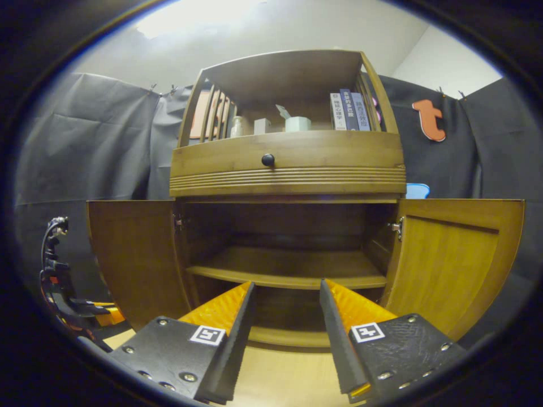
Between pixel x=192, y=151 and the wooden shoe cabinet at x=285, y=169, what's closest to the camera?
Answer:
The wooden shoe cabinet at x=285, y=169.
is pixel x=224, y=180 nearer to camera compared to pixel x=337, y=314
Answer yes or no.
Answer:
No.
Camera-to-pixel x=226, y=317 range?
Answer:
Approximately 83 mm.
